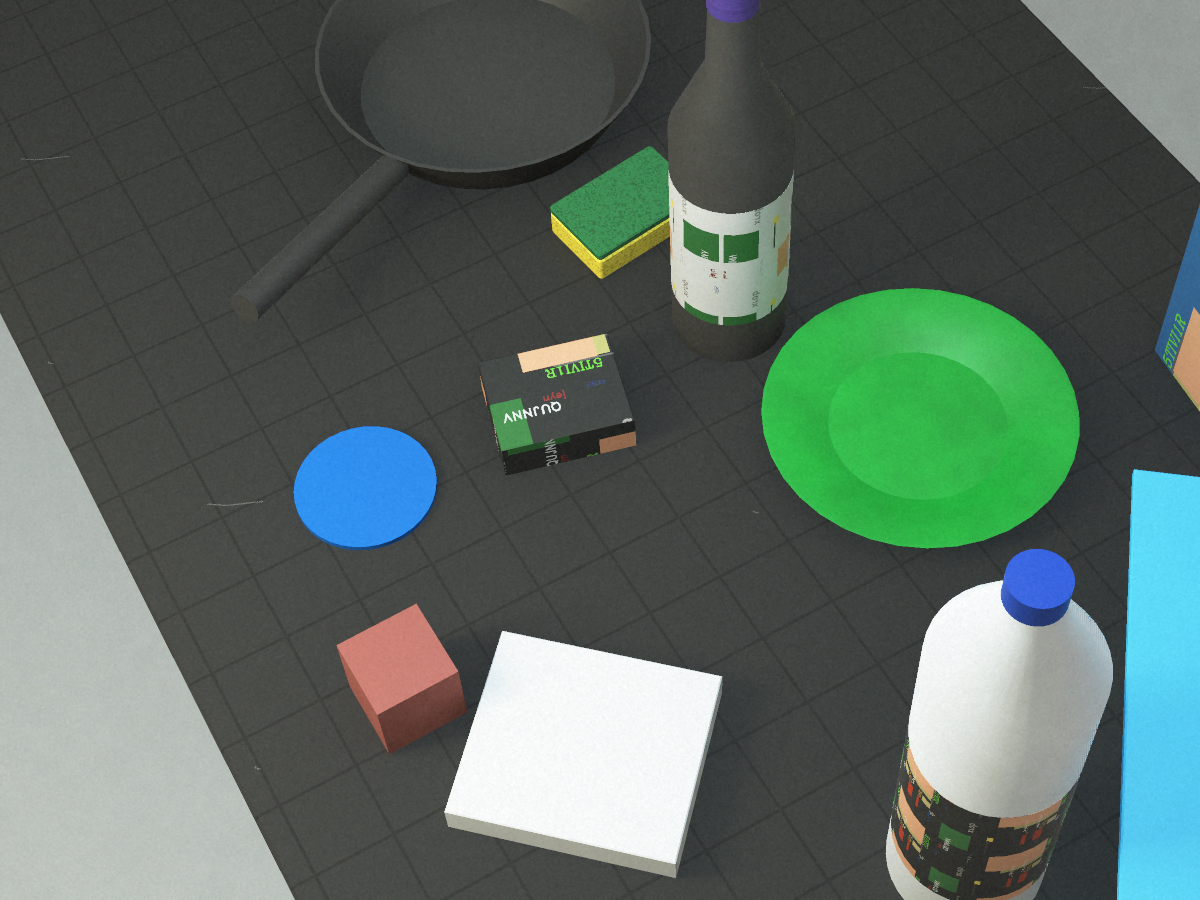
Input: Find the distance between the sponge at pixel column 616, row 213 and the cube at pixel column 403, row 678. (in inches) Roughly is fine. Don't use digits.
Output: Fifteen inches
Input: Give me the range from the camera to pixel column 1158, row 524. (in inches) Roughly is fine. Don't use digits.
Output: Forty-four inches
Input: Depth of the plate at pixel column 920, row 418 from the viewer? (in inches) Roughly is fine. Don't use digits.
Output: Fifty-one inches
Input: Which is the more faraway one, the cube at pixel column 403, row 678 or the sponge at pixel column 616, row 213?
Output: The sponge
Input: Judging from the image, how far is pixel column 1177, row 841 from the box at pixel column 586, row 753? (in inches) Roughly is fine. Don't use digits.
Output: Thirteen inches
Input: how far is the plate at pixel column 920, row 418 from pixel column 1088, row 778 in real life
(in inches) Roughly is fine. Don't use digits.
Output: Ten inches
